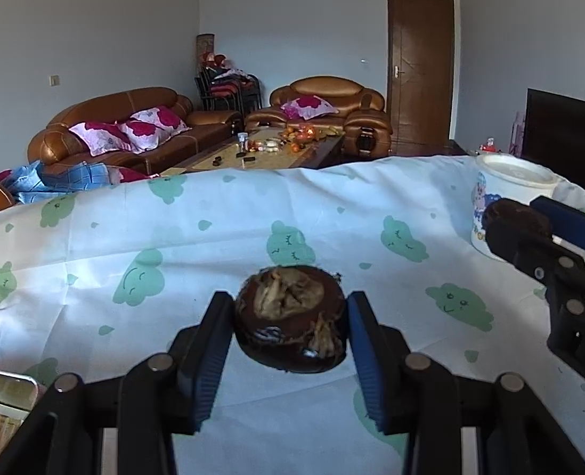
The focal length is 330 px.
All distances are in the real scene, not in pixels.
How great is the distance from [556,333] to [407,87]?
4343 millimetres

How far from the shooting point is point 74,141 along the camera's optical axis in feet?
6.250

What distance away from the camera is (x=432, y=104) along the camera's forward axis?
372.7cm

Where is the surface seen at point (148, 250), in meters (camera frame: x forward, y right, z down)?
(0.295, -0.139, 0.014)

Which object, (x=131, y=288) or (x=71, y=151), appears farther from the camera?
(x=71, y=151)

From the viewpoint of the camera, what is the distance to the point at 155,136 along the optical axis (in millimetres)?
2386

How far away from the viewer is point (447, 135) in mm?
3861

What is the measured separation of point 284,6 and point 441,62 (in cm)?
218.1

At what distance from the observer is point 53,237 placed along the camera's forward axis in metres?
0.274

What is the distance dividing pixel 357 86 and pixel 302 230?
3675 mm

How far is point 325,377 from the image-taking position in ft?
0.635

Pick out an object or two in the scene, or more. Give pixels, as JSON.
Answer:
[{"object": "dark water chestnut", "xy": [291, 317]}]

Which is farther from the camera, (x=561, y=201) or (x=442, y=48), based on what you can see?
(x=442, y=48)

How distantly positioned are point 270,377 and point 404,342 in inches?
5.05

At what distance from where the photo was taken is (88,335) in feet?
0.699

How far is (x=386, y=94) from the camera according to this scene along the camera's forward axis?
12.449 feet

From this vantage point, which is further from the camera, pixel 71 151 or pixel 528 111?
pixel 71 151

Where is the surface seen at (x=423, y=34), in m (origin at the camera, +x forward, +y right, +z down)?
(3.318, 1.693, -2.551)
